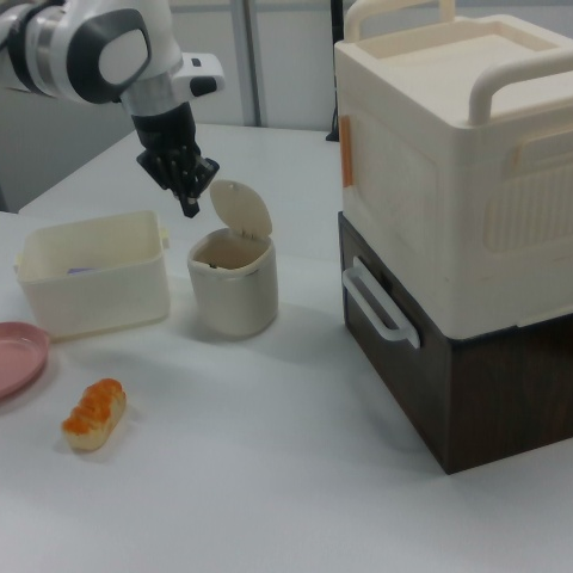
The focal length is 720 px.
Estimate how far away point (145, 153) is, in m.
0.987
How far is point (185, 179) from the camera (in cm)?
96.6
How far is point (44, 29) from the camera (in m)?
0.758
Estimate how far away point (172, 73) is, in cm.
85.0
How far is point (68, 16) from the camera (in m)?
0.753
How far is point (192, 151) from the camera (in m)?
0.932
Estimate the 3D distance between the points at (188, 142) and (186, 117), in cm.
3.2
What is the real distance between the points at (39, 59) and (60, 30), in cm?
3.8
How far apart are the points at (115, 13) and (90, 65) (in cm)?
6.6
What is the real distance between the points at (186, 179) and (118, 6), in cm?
26.1
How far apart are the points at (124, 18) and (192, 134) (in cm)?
19.1
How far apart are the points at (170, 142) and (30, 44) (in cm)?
20.8
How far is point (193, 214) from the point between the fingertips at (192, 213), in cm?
1.4
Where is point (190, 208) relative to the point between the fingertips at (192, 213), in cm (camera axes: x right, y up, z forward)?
-0.2, 0.5, -1.7
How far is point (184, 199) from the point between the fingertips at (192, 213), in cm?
3.5
